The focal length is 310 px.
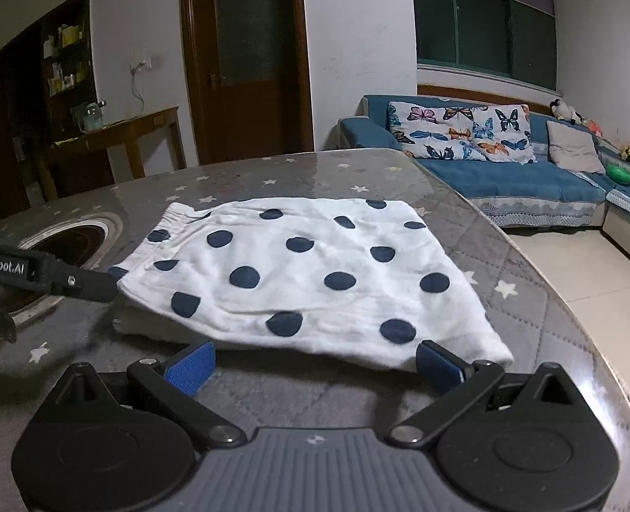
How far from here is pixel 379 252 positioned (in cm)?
22.8

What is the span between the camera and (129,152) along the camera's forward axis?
138.3cm

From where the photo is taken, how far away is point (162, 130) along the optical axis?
2.038 m

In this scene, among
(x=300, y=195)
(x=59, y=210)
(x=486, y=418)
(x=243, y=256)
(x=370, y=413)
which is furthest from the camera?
(x=59, y=210)

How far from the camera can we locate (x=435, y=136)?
1.775 meters

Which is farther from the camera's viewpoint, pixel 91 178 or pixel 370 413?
pixel 91 178

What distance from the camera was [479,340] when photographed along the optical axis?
0.139m

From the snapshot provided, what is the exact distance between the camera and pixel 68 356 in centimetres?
17.1

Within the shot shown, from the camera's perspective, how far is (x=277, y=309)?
17.7 cm

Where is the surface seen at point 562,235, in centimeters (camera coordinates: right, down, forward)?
(160.2, -14.3, 153.5)

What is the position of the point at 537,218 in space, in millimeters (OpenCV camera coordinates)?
(1307, -232, 1480)

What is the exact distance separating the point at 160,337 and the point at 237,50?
245.6 cm

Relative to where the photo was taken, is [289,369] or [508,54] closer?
[289,369]

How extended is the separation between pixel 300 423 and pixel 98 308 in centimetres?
20.1

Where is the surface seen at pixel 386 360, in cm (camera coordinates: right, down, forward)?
(3.6, 5.2, 14.7)

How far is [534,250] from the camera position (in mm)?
1422

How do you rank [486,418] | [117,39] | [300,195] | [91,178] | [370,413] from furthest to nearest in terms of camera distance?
[91,178]
[117,39]
[300,195]
[370,413]
[486,418]

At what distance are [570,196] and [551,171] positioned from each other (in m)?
0.327

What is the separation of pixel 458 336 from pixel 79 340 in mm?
265

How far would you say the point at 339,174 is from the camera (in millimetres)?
461

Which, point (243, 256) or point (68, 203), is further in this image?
point (68, 203)

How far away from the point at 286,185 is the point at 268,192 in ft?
0.115

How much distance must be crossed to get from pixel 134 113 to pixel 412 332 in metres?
2.556
